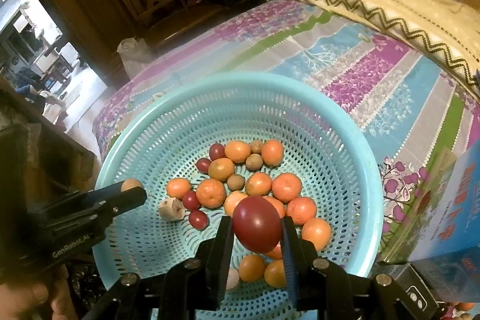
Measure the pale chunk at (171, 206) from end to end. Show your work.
Real span ≈ 3.6 cm
Opposite edges: (171, 197), (172, 222)
Span in the image = √((172 - 171)² + (222 - 197)²) = 25 px
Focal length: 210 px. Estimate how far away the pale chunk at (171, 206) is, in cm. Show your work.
Distance from the camera = focal length × real span / span in the image = 210 × 3.6 / 25 = 30.2 cm
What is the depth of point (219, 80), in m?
0.28
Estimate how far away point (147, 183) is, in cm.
30.7
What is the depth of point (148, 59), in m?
1.08
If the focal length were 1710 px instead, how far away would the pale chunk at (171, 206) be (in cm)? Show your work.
Distance from the camera = focal length × real span / span in the image = 1710 × 3.6 / 25 = 246.2 cm
